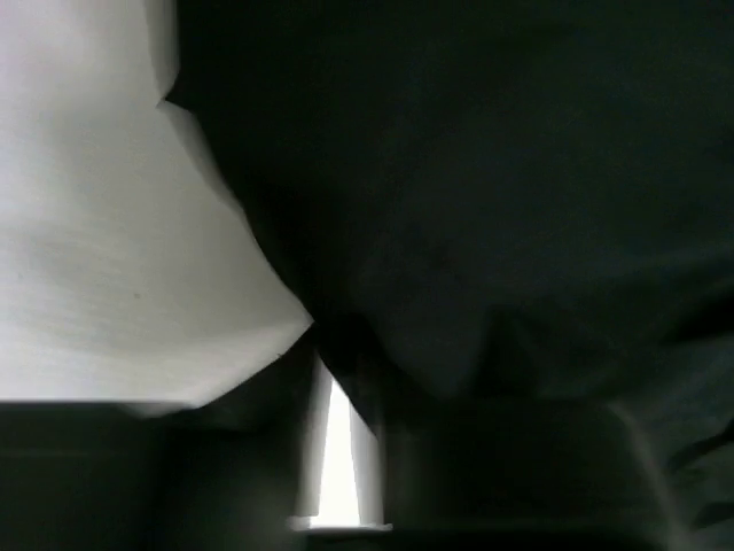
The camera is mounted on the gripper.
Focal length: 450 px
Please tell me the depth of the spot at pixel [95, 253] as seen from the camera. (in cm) 12.2 cm.
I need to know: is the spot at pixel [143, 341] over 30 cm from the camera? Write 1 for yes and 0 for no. 0
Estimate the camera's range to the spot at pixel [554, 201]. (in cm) 15.6 cm.
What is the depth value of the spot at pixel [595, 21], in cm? 12.5 cm.
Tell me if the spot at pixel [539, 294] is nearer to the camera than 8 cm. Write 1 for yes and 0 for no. 0
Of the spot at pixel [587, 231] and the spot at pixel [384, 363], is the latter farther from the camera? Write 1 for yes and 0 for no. 0
